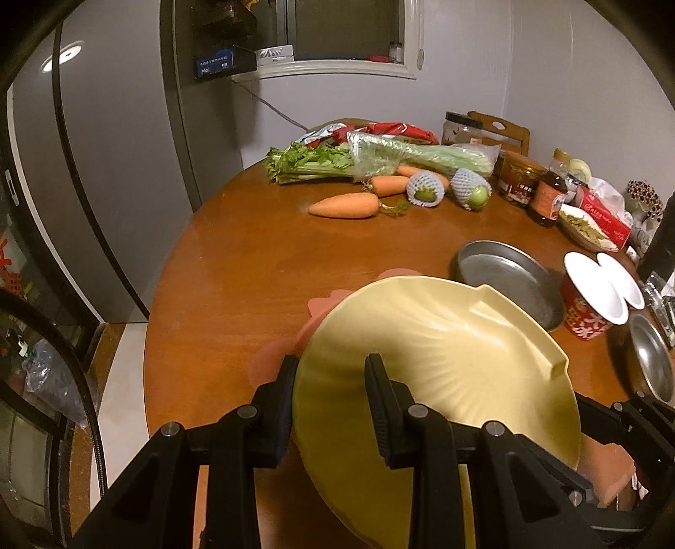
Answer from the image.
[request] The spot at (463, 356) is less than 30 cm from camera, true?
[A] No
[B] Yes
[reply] B
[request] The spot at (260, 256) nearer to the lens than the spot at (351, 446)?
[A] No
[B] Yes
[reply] A
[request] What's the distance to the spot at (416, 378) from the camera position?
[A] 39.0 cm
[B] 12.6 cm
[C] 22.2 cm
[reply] B
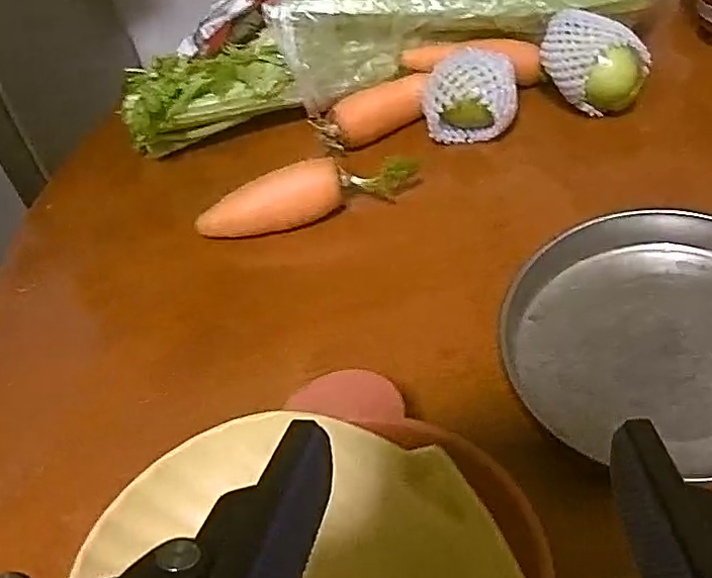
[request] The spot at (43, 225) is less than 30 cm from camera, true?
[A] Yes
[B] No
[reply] B
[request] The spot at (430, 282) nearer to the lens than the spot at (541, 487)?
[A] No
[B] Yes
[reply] A
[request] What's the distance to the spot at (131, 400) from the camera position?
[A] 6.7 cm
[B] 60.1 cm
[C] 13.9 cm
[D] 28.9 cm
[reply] D
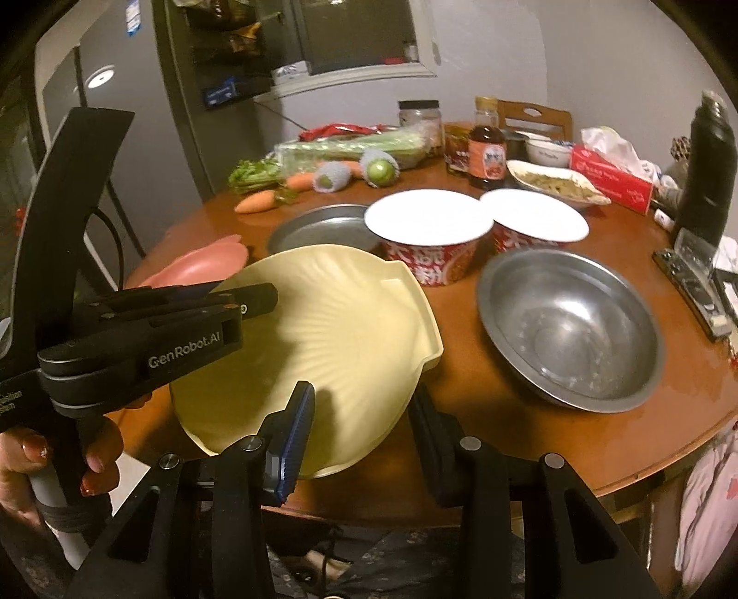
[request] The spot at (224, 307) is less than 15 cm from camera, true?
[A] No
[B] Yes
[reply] B
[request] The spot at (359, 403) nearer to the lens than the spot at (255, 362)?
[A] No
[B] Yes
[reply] B
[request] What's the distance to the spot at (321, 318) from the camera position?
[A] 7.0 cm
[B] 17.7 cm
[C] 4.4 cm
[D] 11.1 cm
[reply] B
